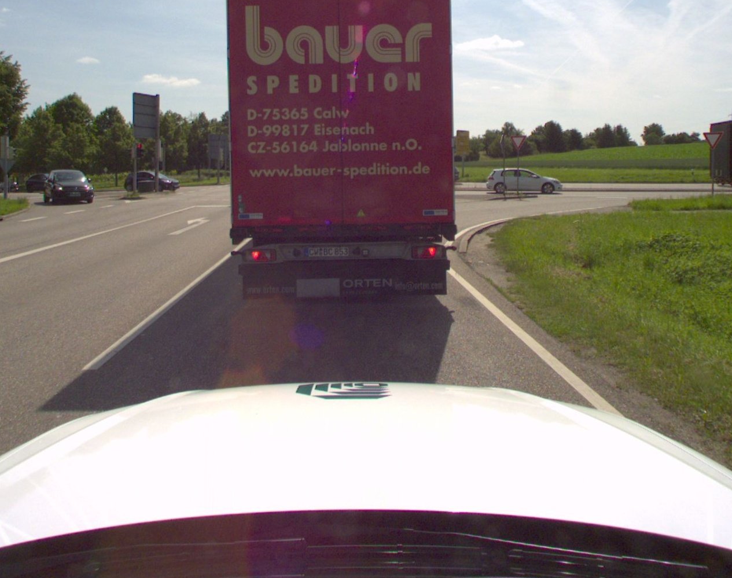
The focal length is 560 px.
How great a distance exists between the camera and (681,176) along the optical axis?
48.9 m

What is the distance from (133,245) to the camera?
1146cm

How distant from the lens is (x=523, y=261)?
9.20m

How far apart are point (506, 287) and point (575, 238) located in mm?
6916

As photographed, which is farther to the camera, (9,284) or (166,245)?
(166,245)

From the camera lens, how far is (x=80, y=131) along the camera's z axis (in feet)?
233

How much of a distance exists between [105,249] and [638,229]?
11.4m

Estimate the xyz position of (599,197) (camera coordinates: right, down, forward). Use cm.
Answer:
(1190, -479, 2928)

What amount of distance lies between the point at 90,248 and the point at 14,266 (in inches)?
79.7

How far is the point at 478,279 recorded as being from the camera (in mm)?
7959

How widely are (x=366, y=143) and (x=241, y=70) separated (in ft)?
5.46

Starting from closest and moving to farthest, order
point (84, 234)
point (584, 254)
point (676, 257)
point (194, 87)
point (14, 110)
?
point (194, 87) → point (676, 257) → point (584, 254) → point (84, 234) → point (14, 110)

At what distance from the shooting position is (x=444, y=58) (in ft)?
19.9

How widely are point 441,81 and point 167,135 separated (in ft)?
242

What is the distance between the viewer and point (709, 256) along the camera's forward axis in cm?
978

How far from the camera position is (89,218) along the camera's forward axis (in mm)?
18137

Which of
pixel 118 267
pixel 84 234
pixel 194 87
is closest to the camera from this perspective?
pixel 194 87

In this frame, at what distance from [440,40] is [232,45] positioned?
2.34 metres

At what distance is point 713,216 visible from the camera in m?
17.8

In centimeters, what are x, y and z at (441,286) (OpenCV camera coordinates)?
(83, -6, 651)

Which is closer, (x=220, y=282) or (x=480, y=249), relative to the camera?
(x=220, y=282)

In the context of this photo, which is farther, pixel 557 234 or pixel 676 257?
pixel 557 234

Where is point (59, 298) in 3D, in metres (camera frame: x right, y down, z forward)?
(-3.72, 0.11, 6.75)
